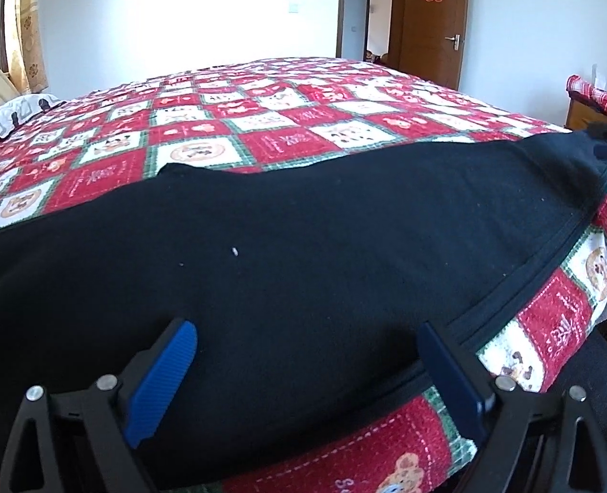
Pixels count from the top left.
How much distance separates the camera from the pants at pixel 314,259? In metres, please. A rough figure will do.
0.15 metres.
How much distance separates the camera from the point at 460,387? In metres, please. A rough figure will do.
0.07 metres.
How much distance separates the camera from the point at 351,367? In metres, please. A rough figure will do.
0.11 metres.
How much distance separates the camera from the point at 175,143? In metres, please. A rough figure will do.
0.27 metres.
How much distance separates the camera from the point at 467,86? In metres, please. A rough figure will do.
2.04 metres.
How much distance separates the camera from the point at 465,78? In metres, please. A rough figure will do.
2.02 metres.
